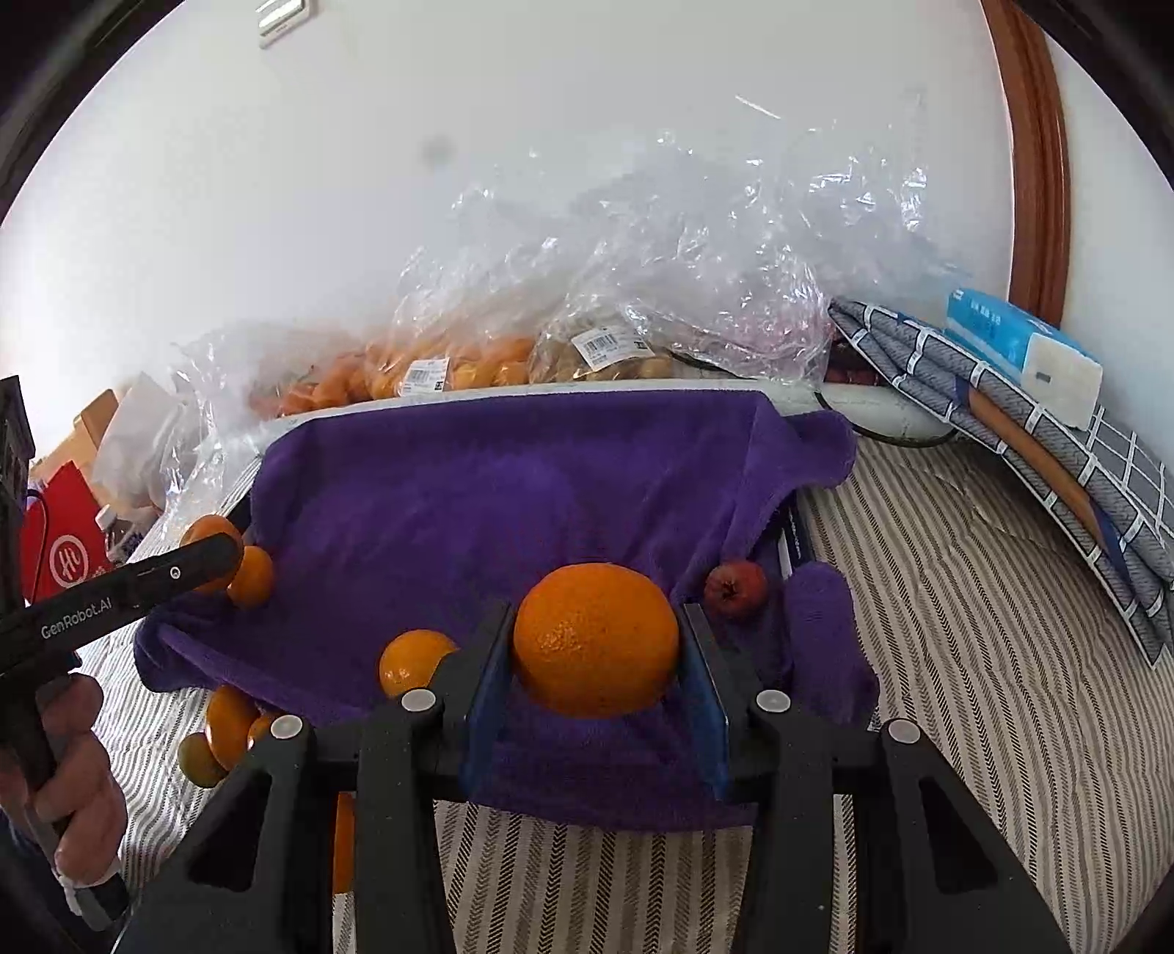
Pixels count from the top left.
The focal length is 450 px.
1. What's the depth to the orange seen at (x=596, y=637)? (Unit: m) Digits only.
0.096
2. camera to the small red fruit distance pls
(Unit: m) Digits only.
0.155
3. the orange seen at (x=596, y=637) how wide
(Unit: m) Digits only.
0.038
